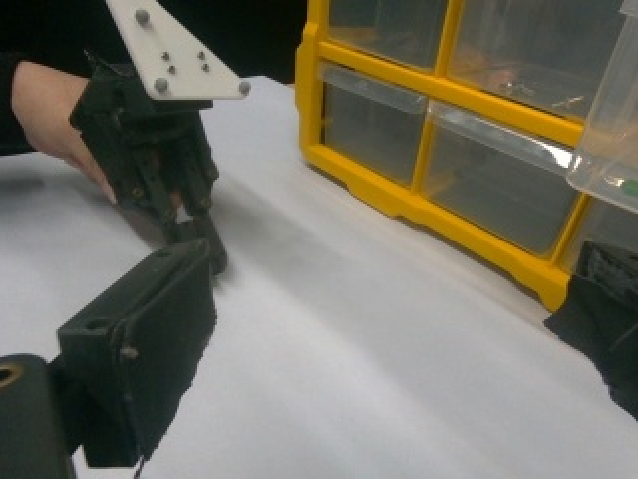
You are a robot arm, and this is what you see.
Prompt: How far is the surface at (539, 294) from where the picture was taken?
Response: 0.288 m

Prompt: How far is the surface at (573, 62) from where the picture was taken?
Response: 0.240 m

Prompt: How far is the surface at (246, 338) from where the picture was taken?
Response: 0.259 m

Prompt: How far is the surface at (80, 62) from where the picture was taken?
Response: 0.534 m

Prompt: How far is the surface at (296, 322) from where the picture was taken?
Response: 0.270 m

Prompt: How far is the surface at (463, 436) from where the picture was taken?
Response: 0.212 m

